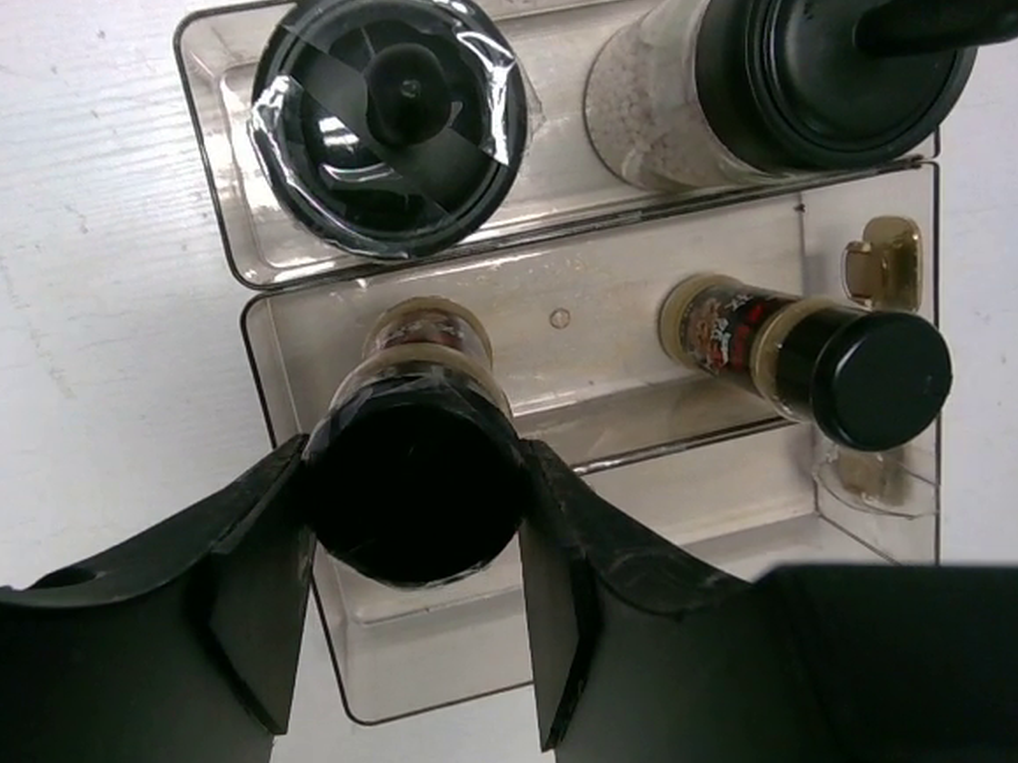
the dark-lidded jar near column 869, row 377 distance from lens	18.7 cm
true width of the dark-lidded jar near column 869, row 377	3.8 cm
